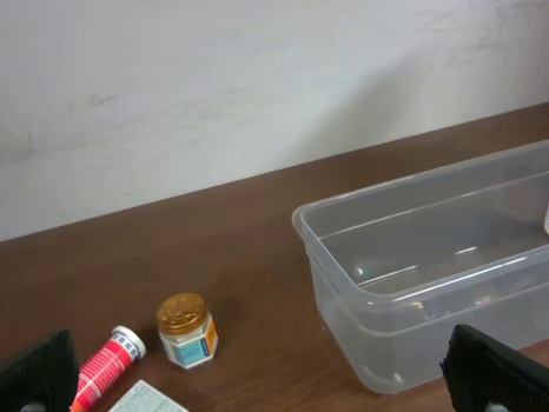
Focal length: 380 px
<question>Could the gripper sweep through the whole left half of the photo and hit the red tube @ column 124, row 349?</question>
<answer>yes</answer>
<question>Pulling the red tube @ column 124, row 349 toward the side edge of the photo it's closest to: left or right?</question>
<answer>left</answer>
